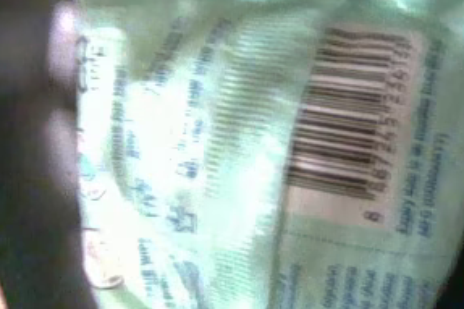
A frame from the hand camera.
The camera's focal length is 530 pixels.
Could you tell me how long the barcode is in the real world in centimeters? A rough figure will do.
2

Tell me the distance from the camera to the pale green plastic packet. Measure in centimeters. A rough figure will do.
7

